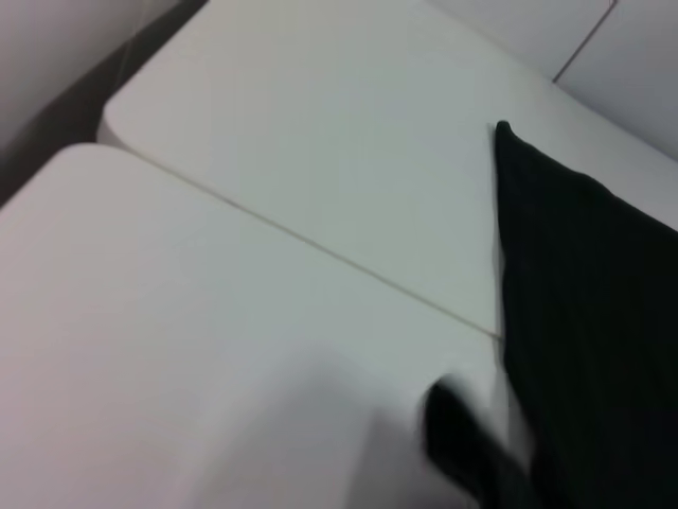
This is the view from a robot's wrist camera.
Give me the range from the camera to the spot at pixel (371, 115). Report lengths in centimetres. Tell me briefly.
I'd say 50.6 cm.

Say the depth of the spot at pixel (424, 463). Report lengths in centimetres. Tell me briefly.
28.2 cm from the camera.

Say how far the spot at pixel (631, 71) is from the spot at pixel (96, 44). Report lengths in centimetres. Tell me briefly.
I'd say 67.2 cm.

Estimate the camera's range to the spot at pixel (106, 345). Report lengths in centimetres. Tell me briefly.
The depth is 24.5 cm.

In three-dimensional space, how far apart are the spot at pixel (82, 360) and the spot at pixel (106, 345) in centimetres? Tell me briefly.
About 1.2 cm.

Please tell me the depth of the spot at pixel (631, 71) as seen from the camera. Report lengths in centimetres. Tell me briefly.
The camera is 82.2 cm from the spot at pixel (631, 71).

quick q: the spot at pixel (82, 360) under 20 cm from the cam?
No

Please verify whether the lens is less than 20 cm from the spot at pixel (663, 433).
No

